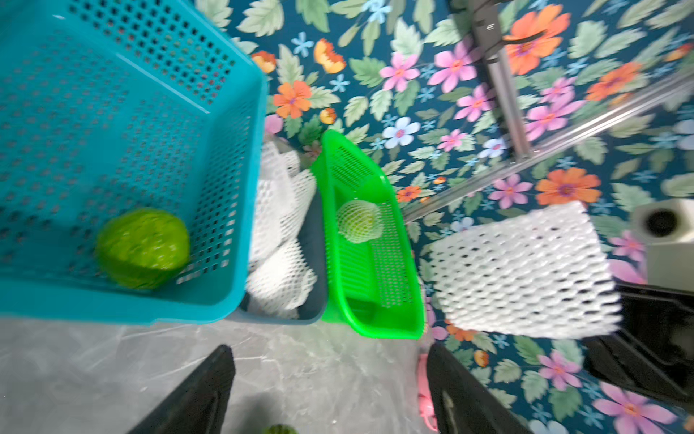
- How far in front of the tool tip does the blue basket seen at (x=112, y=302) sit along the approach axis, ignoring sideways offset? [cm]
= 5.0
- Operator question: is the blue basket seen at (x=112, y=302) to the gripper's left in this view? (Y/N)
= Y
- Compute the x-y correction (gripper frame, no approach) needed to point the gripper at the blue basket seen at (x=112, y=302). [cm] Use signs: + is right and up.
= [-13.7, -2.2]
